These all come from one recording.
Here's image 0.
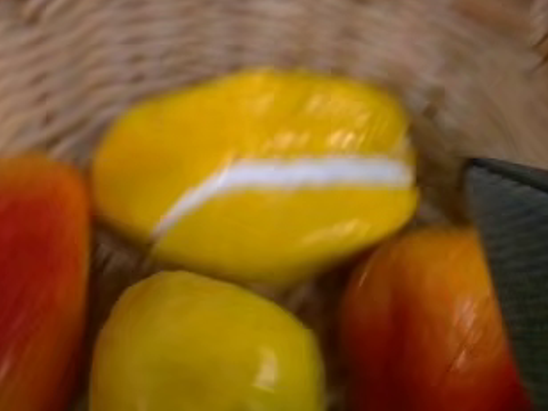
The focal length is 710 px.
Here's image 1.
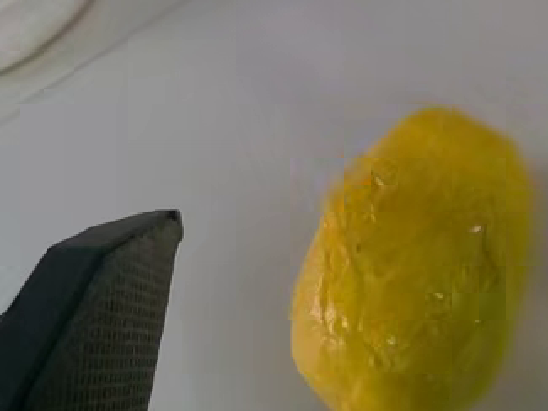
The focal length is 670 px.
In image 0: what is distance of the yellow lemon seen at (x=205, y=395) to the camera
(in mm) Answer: 159 millimeters.
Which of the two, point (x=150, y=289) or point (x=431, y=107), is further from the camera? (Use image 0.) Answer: Point (x=431, y=107).
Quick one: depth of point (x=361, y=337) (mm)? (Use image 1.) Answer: 127 millimeters.
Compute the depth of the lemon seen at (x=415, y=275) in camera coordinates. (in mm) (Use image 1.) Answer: 126 millimeters.
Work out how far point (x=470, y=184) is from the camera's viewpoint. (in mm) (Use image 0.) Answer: 110 millimeters.
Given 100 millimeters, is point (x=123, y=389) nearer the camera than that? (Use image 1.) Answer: Yes.
